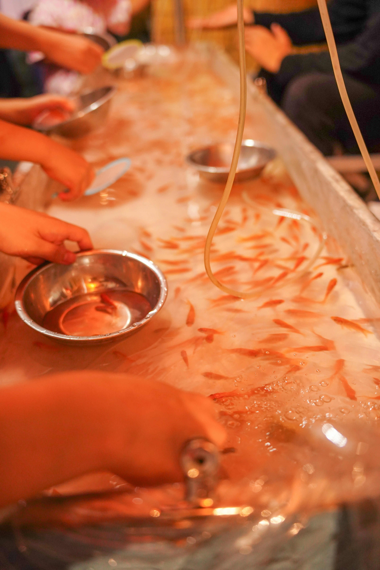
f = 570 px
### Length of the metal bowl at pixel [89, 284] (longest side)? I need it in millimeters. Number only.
167

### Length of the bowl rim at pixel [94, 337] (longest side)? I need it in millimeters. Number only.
152

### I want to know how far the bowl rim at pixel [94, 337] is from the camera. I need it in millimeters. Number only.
523

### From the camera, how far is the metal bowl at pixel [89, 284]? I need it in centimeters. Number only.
65

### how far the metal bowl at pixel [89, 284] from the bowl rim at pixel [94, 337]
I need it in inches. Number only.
5

